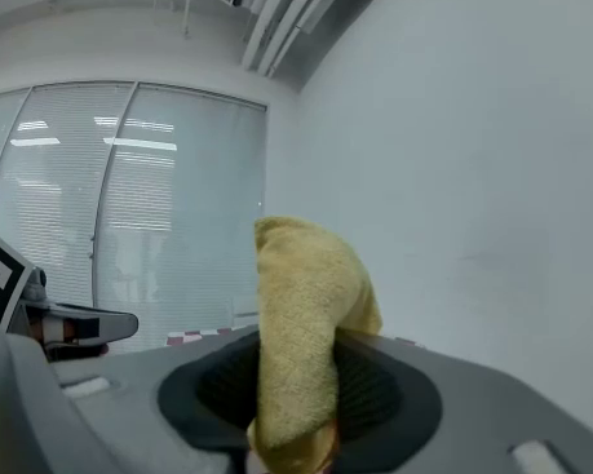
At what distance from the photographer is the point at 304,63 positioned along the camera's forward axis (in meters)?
1.487

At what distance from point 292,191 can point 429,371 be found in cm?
143.9

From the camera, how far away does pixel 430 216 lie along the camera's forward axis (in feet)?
1.855

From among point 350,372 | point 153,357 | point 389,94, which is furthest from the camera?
point 389,94

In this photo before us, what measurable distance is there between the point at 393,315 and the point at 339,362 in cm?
71.9

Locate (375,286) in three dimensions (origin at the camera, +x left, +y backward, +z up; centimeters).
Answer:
(-32.6, -76.0, -20.6)

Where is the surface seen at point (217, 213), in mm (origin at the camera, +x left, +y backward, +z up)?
(508, -1201, 148)

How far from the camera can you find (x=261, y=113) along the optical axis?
1396 millimetres

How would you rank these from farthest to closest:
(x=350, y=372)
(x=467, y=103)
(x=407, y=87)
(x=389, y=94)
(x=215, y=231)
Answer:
(x=215, y=231)
(x=389, y=94)
(x=407, y=87)
(x=467, y=103)
(x=350, y=372)

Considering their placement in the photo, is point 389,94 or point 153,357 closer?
point 153,357

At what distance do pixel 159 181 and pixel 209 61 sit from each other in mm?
1133

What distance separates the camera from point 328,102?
1117 millimetres

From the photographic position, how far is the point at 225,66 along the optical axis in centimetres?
126.9

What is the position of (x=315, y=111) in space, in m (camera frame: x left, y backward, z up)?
(-0.136, -1.255, 0.909)

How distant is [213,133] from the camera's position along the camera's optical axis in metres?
1.223

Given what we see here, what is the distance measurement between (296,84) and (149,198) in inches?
63.06

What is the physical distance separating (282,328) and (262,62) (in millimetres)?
1952

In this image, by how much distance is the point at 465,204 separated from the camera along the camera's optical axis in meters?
0.462

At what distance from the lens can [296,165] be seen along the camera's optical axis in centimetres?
144.7

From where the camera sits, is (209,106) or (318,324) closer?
(318,324)

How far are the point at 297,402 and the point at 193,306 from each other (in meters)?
1.244

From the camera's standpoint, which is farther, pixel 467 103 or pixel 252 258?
pixel 252 258

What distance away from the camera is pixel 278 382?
0.256 ft
